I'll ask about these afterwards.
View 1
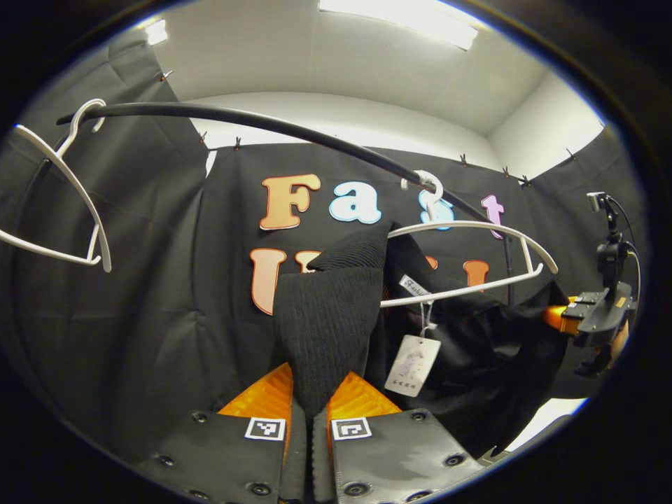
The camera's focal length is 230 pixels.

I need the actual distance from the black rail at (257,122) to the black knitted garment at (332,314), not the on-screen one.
8.2 in

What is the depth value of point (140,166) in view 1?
21.2 in

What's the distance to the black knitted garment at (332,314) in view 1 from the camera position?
4.6 in

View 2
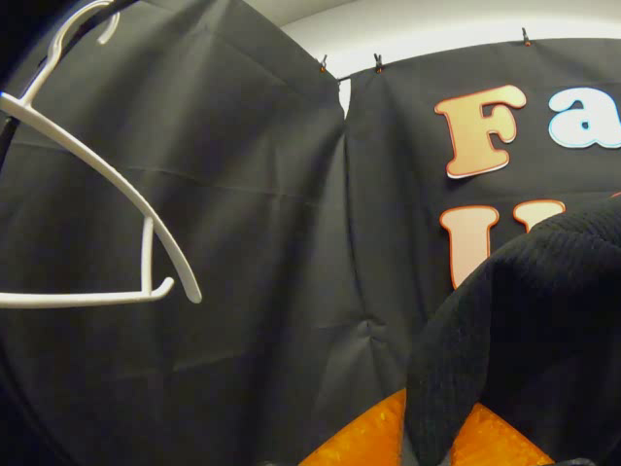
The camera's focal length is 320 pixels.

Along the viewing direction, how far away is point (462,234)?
28.0 in

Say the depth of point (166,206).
22.0 in

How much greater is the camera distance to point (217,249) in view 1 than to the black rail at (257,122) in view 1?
29.1 in

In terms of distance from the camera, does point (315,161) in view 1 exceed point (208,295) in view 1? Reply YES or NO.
YES

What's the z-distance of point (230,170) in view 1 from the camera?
42.0 in

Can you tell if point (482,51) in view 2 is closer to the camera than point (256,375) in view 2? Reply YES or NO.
NO

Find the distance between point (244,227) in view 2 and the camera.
27.7 in

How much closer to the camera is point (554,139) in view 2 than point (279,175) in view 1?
18.5 in

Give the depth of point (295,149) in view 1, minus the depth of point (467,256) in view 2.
17.9 in

